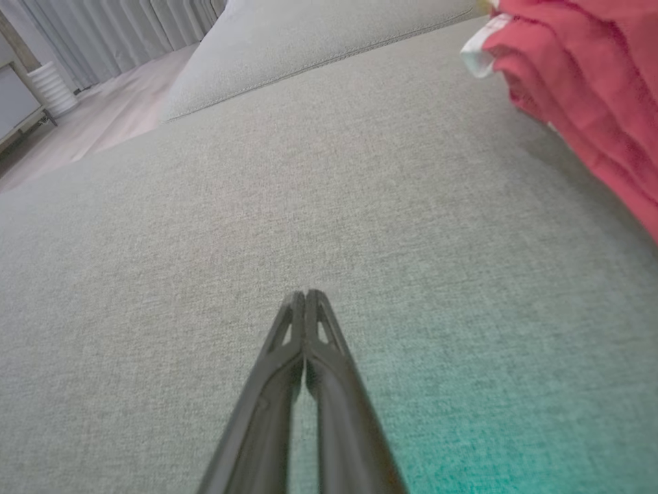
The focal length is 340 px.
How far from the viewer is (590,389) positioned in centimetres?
9.6

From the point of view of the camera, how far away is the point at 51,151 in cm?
199.2

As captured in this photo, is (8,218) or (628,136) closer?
(628,136)

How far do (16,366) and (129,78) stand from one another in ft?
11.578

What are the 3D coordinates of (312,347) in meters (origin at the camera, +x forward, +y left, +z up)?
(0.077, 0.004, -0.023)

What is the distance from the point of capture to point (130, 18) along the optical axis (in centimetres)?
296.9

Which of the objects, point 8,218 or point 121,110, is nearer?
point 8,218

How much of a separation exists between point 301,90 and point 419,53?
0.098m

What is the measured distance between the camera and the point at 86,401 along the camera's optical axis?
127 mm

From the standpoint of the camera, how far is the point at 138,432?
114 millimetres

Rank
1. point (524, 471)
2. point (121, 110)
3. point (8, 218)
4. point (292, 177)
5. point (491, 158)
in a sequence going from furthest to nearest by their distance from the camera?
point (121, 110) → point (8, 218) → point (292, 177) → point (491, 158) → point (524, 471)

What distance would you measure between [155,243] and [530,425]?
185mm

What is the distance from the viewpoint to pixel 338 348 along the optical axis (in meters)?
0.078

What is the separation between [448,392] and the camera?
0.103 meters

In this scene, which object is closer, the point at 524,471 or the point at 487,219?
the point at 524,471

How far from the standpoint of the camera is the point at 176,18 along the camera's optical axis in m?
3.031

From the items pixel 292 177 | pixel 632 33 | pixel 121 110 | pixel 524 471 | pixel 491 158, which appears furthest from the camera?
pixel 121 110

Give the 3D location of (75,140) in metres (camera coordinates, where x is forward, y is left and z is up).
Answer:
(2.004, 1.566, 0.665)

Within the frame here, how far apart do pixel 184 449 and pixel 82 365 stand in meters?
0.072

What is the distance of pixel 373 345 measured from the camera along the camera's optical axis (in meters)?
0.117

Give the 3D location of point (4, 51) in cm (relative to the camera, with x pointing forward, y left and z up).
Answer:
(243.3, 250.6, 153.2)

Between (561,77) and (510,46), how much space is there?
0.021 meters

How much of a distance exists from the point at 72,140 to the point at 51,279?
2.448m
